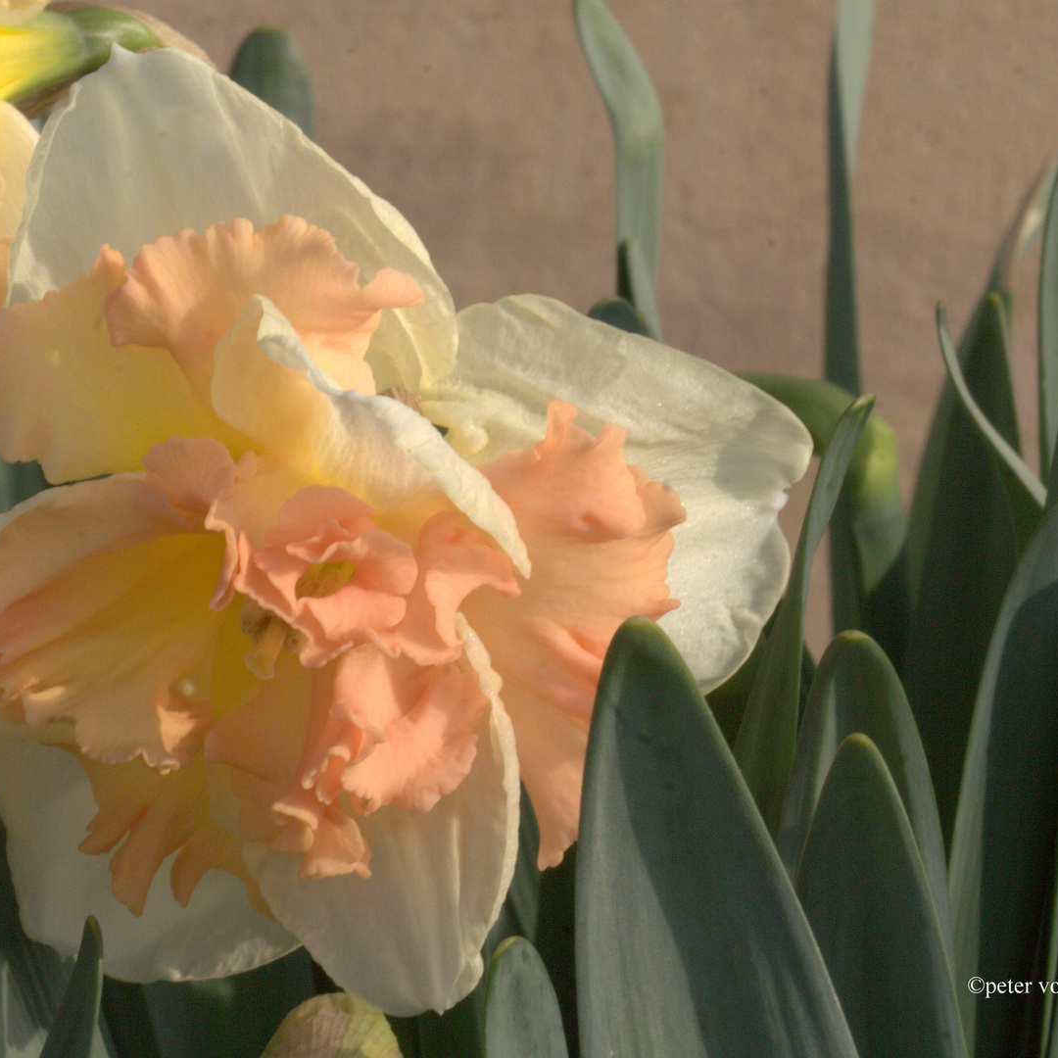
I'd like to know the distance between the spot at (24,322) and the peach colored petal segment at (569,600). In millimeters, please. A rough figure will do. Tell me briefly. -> About 62 mm.
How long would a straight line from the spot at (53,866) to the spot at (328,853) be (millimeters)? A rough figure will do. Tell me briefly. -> Approximately 35 mm.
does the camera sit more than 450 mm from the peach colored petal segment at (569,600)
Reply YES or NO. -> NO.
